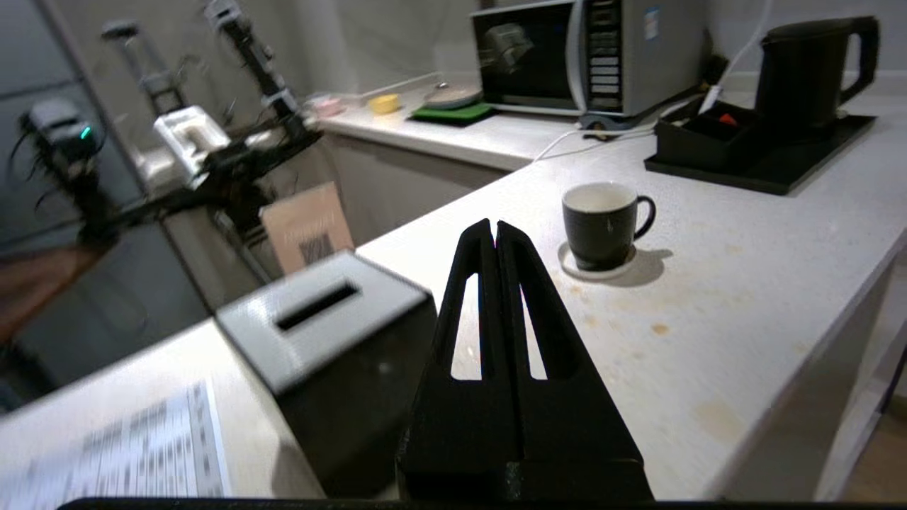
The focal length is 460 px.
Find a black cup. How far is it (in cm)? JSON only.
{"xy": [603, 222], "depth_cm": 54.4}
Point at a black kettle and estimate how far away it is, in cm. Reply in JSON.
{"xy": [801, 68], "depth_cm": 76.5}
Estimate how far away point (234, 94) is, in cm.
213.6
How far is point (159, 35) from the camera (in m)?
1.885
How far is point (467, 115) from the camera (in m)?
1.360
